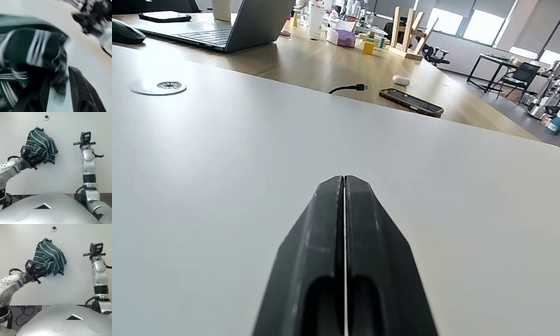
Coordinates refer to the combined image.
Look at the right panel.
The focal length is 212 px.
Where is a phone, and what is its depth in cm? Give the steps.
Pixel: (414, 103)
Edges: (381, 90), (441, 115)
Size in the image = √((441 - 381)² + (115 - 90)²) = 65 px
True size ≈ 16.1 cm
Distance from the camera = focal length · true size / size in the image = 212 · 16.1 / 65 = 52.5 cm
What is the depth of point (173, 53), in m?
0.440
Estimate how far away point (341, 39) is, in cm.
116.8
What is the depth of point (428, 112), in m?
0.499
